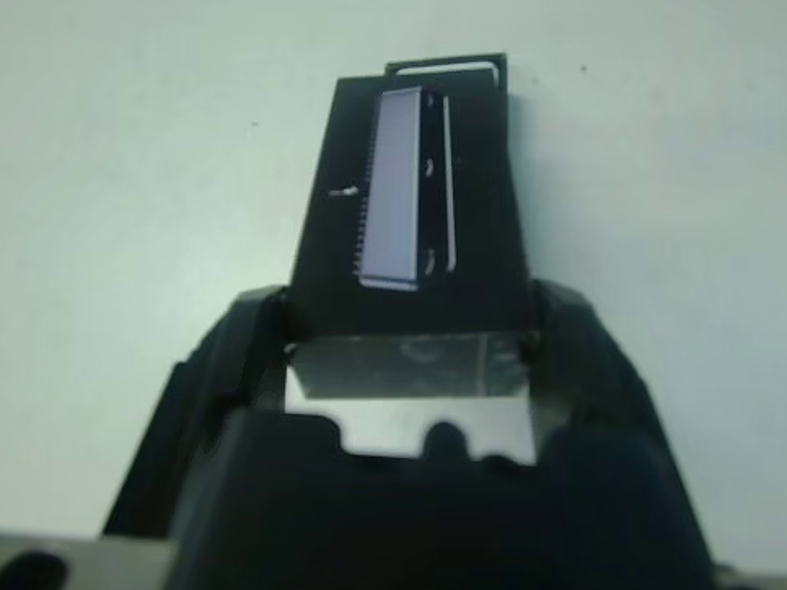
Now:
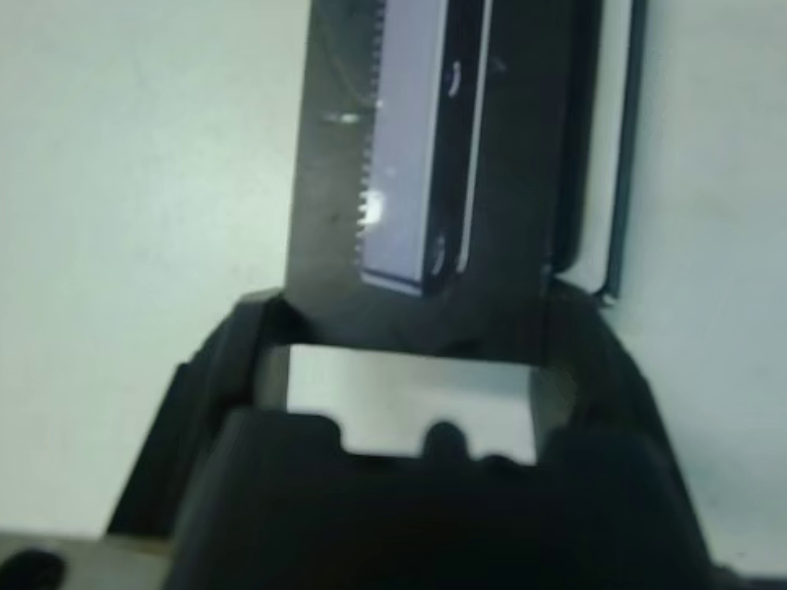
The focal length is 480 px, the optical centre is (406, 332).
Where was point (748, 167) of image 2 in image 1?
[598, 226]
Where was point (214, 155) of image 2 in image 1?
[227, 245]
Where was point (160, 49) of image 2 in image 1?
[190, 177]
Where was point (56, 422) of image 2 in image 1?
[99, 451]
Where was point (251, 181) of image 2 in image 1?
[253, 260]
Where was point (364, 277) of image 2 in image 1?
moved
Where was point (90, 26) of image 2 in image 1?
[140, 164]
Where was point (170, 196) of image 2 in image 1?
[194, 275]
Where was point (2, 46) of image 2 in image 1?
[74, 179]
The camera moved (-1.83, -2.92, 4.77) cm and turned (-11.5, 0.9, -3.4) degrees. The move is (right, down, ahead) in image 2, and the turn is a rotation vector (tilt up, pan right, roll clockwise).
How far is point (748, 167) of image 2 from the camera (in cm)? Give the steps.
Match in image 1: (598, 226)
Lens distortion: small
Without the rotation = (598, 226) rotated by (11.5, -0.9, 3.4) degrees = (611, 132)
Shift in x = 611 - 748 = -137 px
Pixels from centre = 611 - 406 = 205 px
Depth = (focal length · move right - pixels from centre · move ahead) / shift = (480 · (-1.83) - 205 · 4.77) / (-137) = (-878.4 - 977.85) / (-137) = -1856.25 / (-137) = 13.5 cm
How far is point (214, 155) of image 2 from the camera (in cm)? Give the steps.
Match in image 1: (227, 245)
Lens distortion: small
Without the rotation = (227, 245) rotated by (11.5, -0.9, 3.4) degrees = (216, 128)
Shift in y = 128 - 155 = -27 px
Pixels from centre = 128 - 332 = -204 px
Depth = (focal length · move down - pixels from centre · move ahead) / shift = (480 · (-2.92) - (-204) · 4.77) / (-27) = (-1401.6 - (-973.08)) / (-27) = -428.52 / (-27) = 15.9 cm
